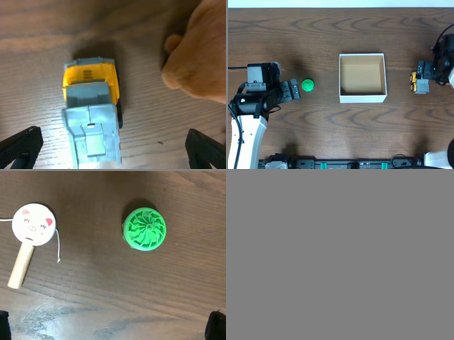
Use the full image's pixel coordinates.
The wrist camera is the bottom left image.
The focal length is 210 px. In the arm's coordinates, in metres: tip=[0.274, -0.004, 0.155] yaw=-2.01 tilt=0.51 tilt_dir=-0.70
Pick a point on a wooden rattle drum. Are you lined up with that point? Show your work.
Wooden rattle drum: pixel (30, 230)
Where the gripper would land: (85, 280)
Gap right in the picture ~ -0.065 m
Gap up in the picture ~ 0.060 m
Picture right, in the arm's axes = (cos(yaw), sin(yaw)) = (cos(-2.01), sin(-2.01)) = (-0.425, -0.905)
Picture up, in the arm's axes = (-sin(yaw), cos(yaw)) = (0.905, -0.425)
Move = gap right * picture right + gap up * picture up = -0.065 * (-0.425, -0.905) + 0.060 * (0.905, -0.425) = (0.082, 0.033) m
Target = tip + move = (0.274, -0.004) + (0.082, 0.033) = (0.356, 0.029) m
Distance to move = sqrt(0.082**2 + 0.033**2) = 0.088 m
Lined up (within 0.02 m)? 0.088 >= 0.02, so no
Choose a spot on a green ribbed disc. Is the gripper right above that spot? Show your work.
Green ribbed disc: pixel (145, 229)
Where the gripper would land: (85, 280)
Gap right in the picture ~ 0.068 m
Gap up in the picture ~ 0.063 m
Picture right, in the arm's axes = (cos(yaw), sin(yaw)) = (cos(-2.01), sin(-2.01)) = (-0.425, -0.905)
Picture up, in the arm's axes = (-sin(yaw), cos(yaw)) = (0.905, -0.425)
Move = gap right * picture right + gap up * picture up = 0.068 * (-0.425, -0.905) + 0.063 * (0.905, -0.425) = (0.028, -0.088) m
Target = tip + move = (0.274, -0.004) + (0.028, -0.088) = (0.302, -0.092) m
Distance to move = sqrt(0.028**2 + (-0.088)**2) = 0.092 m
Lined up (within 0.02 m)? 0.092 >= 0.02, so no
